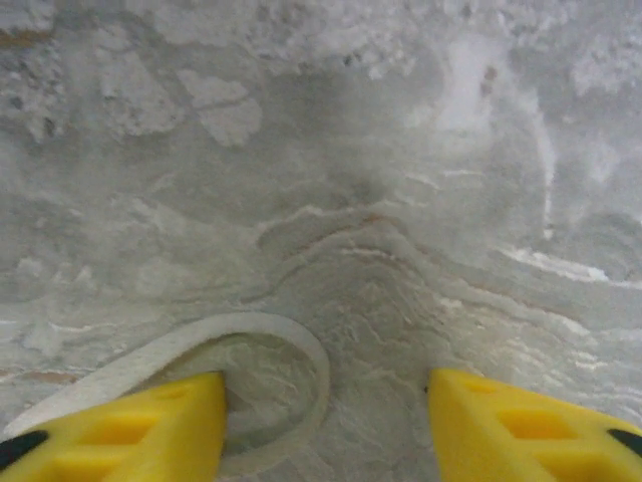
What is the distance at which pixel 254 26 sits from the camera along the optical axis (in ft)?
0.231

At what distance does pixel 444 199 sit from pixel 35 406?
0.108 m

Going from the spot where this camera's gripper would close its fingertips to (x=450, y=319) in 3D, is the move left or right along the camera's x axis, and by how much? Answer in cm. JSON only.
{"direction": "right", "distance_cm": 2.8}

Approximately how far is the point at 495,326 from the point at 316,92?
65 mm

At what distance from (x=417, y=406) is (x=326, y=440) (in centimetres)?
2.5

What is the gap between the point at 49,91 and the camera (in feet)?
0.241

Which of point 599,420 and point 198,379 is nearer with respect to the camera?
point 599,420

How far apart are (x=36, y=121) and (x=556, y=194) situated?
0.344 ft

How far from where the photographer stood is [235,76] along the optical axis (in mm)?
73

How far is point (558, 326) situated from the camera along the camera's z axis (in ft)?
0.296

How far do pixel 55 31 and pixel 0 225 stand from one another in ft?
0.135

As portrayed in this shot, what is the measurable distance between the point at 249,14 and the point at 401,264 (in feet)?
0.187

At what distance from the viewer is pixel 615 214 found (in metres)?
0.082

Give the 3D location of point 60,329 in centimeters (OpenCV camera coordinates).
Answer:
(-6.0, 2.0, 8.9)

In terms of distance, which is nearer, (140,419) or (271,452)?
(140,419)

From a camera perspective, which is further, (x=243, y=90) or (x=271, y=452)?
(x=271, y=452)

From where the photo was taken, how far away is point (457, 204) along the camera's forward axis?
8.1 cm

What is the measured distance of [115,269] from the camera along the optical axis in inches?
3.32

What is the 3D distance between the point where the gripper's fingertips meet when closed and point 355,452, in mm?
22

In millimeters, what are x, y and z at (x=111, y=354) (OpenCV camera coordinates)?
(-49, 27, 91)

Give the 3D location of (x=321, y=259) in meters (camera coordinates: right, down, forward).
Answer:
(0.000, 0.004, 0.084)

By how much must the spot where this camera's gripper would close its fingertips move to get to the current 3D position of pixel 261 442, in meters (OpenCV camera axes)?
(-0.017, 0.016, 0.006)

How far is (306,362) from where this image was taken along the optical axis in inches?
3.62

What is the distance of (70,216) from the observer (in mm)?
81

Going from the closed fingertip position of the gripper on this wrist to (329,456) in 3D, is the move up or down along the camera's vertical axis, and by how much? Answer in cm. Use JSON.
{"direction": "down", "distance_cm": 2.0}
